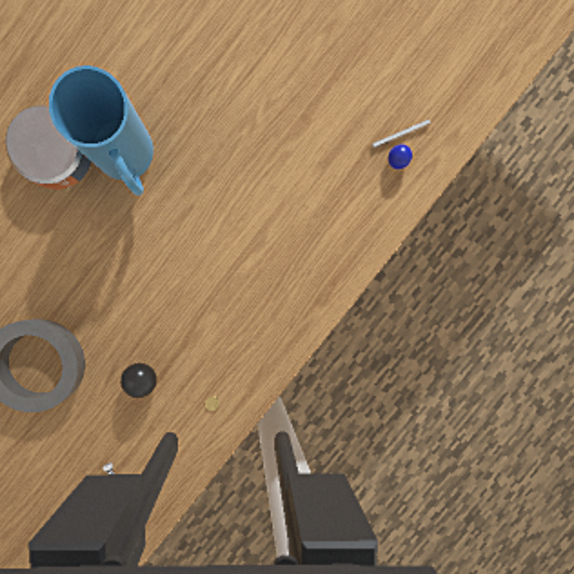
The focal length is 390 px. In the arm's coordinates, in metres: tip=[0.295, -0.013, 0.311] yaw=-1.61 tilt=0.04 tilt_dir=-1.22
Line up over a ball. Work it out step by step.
Ball: at (138, 380)
Spot straight below the gripper: (233, 339)
Gap right in the image ≈ -0.110 m
Gap up in the image ≈ -0.041 m
Image right, in the arm's axes = (cos(yaw), sin(yaw)) = (cos(-1.61), sin(-1.61)) = (-0.039, -0.999)
Image up, in the arm's axes = (-sin(yaw), cos(yaw)) = (0.999, -0.039)
Move = gap right * image right + gap up * image up = -0.110 * (-0.039, -0.999) + (-0.041) * (0.999, -0.039) = (-0.037, 0.111) m
Target = tip + move = (0.295, -0.013) + (-0.037, 0.111) = (0.258, 0.098) m
Length of the move = sqrt((-0.037)^2 + 0.111^2) = 0.117 m
Lined up already (within 0.02 m)? 0.117 >= 0.02, so no
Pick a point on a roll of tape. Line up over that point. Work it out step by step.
Roll of tape: at (4, 376)
Spot straight below the gripper: (233, 339)
Gap right in the image ≈ -0.278 m
Gap up in the image ≈ -0.041 m
Image right, in the arm's axes = (cos(yaw), sin(yaw)) = (cos(-1.61), sin(-1.61)) = (-0.039, -0.999)
Image up, in the arm's axes = (-sin(yaw), cos(yaw)) = (0.999, -0.039)
Move = gap right * image right + gap up * image up = -0.278 * (-0.039, -0.999) + (-0.041) * (0.999, -0.039) = (-0.030, 0.279) m
Target = tip + move = (0.295, -0.013) + (-0.030, 0.279) = (0.265, 0.266) m
Length of the move = sqrt((-0.030)^2 + 0.279^2) = 0.281 m
Lined up already (within 0.02 m)? 0.281 >= 0.02, so no
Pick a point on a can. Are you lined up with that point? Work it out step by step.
Can: at (42, 149)
Spot straight below the gripper: (233, 339)
Gap right in the image ≈ -0.210 m
Gap up in the image ≈ 0.219 m
Image right, in the arm's axes = (cos(yaw), sin(yaw)) = (cos(-1.61), sin(-1.61)) = (-0.039, -0.999)
Image up, in the arm's axes = (-sin(yaw), cos(yaw)) = (0.999, -0.039)
Move = gap right * image right + gap up * image up = -0.210 * (-0.039, -0.999) + 0.219 * (0.999, -0.039) = (0.227, 0.201) m
Target = tip + move = (0.295, -0.013) + (0.227, 0.201) = (0.522, 0.188) m
Length of the move = sqrt(0.227^2 + 0.201^2) = 0.303 m
Lined up (within 0.02 m)? 0.303 >= 0.02, so no
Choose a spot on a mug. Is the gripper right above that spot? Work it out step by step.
Mug: at (95, 118)
Spot straight below the gripper: (233, 339)
Gap right in the image ≈ -0.154 m
Gap up in the image ≈ 0.256 m
Image right, in the arm's axes = (cos(yaw), sin(yaw)) = (cos(-1.61), sin(-1.61)) = (-0.039, -0.999)
Image up, in the arm's axes = (-sin(yaw), cos(yaw)) = (0.999, -0.039)
Move = gap right * image right + gap up * image up = -0.154 * (-0.039, -0.999) + 0.256 * (0.999, -0.039) = (0.262, 0.144) m
Target = tip + move = (0.295, -0.013) + (0.262, 0.144) = (0.557, 0.131) m
Length of the move = sqrt(0.262^2 + 0.144^2) = 0.299 m
Lined up (within 0.02 m)? 0.299 >= 0.02, so no
